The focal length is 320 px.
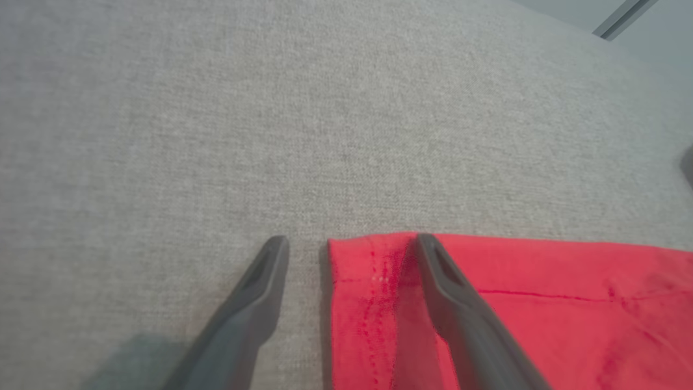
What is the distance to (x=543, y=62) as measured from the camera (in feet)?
0.702

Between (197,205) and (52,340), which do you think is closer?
(52,340)

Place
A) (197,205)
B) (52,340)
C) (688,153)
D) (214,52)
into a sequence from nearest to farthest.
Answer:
1. (52,340)
2. (197,205)
3. (214,52)
4. (688,153)

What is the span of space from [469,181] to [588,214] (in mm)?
70

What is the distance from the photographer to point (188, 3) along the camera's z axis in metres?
0.138

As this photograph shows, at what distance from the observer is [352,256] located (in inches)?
3.99

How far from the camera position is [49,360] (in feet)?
0.226

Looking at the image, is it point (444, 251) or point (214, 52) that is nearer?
point (444, 251)

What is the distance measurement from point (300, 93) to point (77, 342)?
0.104 m

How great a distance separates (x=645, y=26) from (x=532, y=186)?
0.785 m

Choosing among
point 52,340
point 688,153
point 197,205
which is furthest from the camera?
point 688,153

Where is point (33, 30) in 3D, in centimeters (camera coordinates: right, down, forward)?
(-10.6, -5.6, 11.0)

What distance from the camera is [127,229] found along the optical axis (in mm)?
87

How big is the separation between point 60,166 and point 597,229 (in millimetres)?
212

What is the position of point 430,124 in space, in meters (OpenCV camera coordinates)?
(0.038, -0.031, 0.144)

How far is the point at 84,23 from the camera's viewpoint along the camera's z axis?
0.117 metres

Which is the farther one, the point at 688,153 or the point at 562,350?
the point at 688,153

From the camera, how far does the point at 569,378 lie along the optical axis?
0.105m

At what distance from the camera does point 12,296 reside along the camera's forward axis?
0.073m

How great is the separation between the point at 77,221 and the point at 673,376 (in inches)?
8.77

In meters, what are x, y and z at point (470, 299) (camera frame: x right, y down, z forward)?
(0.032, 0.027, 0.078)

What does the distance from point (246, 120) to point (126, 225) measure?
0.168ft

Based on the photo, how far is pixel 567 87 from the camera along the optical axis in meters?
0.207
